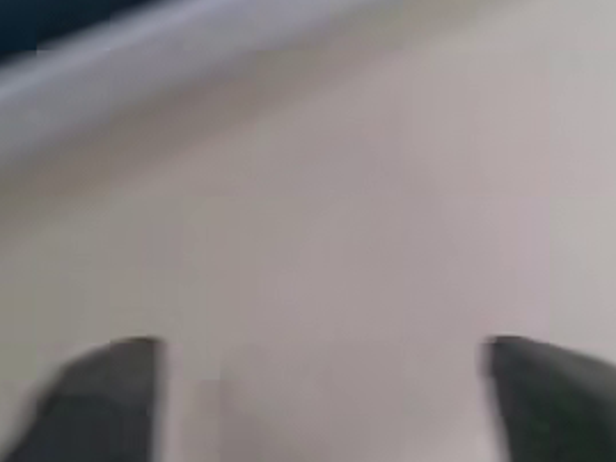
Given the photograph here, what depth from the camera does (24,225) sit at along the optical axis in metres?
0.12

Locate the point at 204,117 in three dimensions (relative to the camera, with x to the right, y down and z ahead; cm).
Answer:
(-1.5, -1.6, 13.1)

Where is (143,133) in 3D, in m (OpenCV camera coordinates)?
(-0.023, -0.014, 0.129)

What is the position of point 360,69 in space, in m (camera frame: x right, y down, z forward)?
(0.008, -0.024, 0.139)

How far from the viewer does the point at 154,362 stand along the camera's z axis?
0.09 metres

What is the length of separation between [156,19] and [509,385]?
0.213 feet

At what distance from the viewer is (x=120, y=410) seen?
77 millimetres

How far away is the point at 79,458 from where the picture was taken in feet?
0.23

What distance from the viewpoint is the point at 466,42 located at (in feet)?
0.47

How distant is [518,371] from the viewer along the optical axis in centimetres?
9.2

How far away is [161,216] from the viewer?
12.5 cm

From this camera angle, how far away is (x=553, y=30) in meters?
0.15

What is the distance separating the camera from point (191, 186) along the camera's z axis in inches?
5.01
